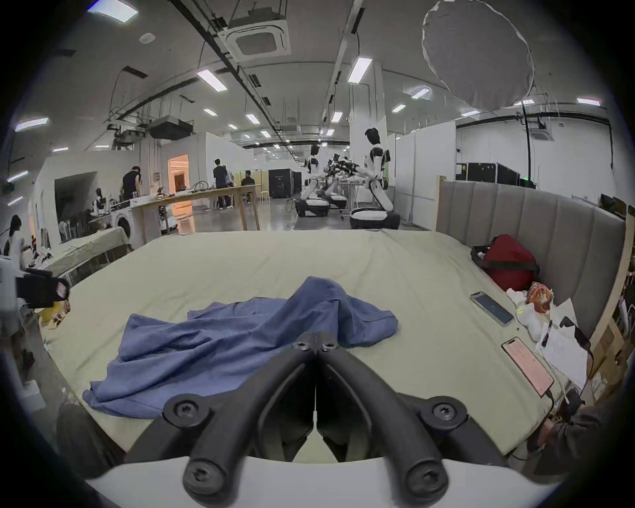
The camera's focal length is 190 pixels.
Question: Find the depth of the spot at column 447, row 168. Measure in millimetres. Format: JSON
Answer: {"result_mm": 2074}

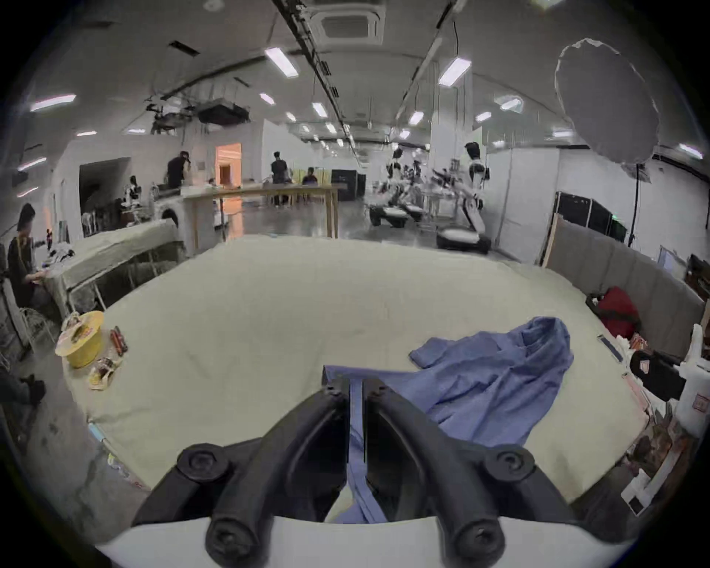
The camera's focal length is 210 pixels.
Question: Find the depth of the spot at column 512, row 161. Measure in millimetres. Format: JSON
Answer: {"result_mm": 2341}

